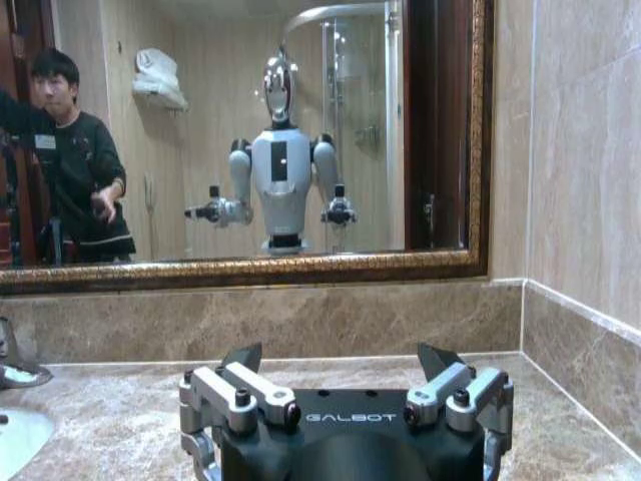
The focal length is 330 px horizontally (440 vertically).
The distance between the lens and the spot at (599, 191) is 51.6 centimetres.
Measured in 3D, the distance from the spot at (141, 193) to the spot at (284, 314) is 224.8 centimetres.
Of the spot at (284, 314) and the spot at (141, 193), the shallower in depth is the spot at (284, 314).
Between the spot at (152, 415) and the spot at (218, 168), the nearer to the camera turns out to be the spot at (152, 415).
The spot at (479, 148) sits 68.4 centimetres from the camera.
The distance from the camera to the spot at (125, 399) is 63.0 centimetres.
